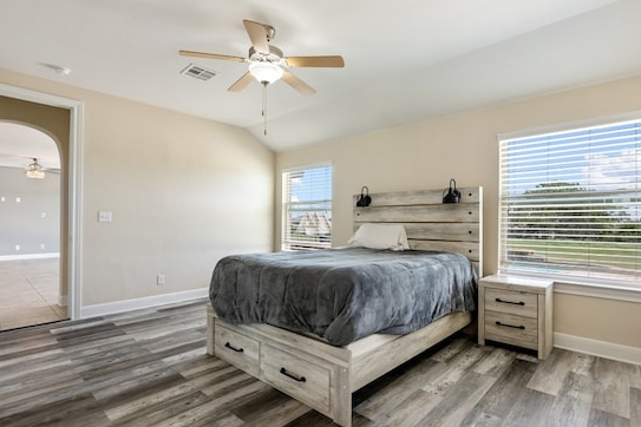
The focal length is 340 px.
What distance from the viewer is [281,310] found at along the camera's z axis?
217 centimetres

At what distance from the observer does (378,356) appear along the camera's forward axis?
2072 millimetres

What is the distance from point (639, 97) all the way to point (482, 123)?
3.94 feet

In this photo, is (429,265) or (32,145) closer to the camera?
(429,265)

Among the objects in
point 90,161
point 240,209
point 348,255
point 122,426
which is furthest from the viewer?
point 240,209

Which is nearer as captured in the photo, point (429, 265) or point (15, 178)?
point (429, 265)

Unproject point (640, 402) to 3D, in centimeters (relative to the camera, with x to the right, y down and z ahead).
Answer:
(200, 118, 204)

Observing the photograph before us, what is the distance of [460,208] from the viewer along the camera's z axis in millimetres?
3464

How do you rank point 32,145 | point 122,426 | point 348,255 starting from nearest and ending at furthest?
point 122,426 → point 348,255 → point 32,145

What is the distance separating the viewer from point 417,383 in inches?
91.3

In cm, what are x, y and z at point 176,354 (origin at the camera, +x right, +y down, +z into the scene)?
(-121, 119, 283)

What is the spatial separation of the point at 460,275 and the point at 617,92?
1.97 metres

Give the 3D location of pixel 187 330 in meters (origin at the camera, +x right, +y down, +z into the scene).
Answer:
(-1.35, 1.20, 3.43)

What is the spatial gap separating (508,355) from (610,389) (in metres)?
0.69

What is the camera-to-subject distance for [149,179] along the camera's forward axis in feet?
14.4

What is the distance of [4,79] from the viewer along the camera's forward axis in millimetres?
3379

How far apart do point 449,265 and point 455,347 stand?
778 mm

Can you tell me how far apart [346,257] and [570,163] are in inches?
85.9

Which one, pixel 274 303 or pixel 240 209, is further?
pixel 240 209

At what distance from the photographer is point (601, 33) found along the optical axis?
95.6 inches

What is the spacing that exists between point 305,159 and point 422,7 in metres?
3.29

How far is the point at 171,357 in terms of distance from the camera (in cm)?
275

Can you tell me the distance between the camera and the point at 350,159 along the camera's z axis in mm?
4772
